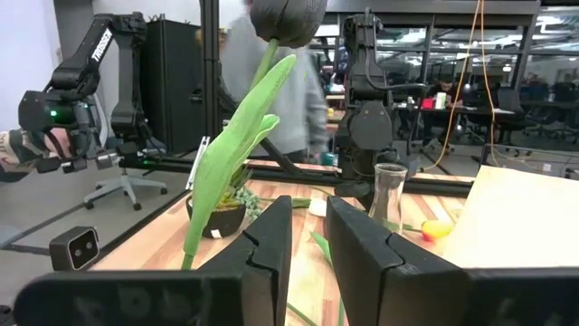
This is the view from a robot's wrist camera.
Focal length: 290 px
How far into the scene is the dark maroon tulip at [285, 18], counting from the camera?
about 141mm
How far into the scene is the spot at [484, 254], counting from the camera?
about 206mm
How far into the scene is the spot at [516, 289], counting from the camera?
about 34mm
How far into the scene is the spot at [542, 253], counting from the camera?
about 212mm
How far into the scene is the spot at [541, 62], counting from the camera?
about 4030mm
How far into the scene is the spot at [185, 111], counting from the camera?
about 3582mm
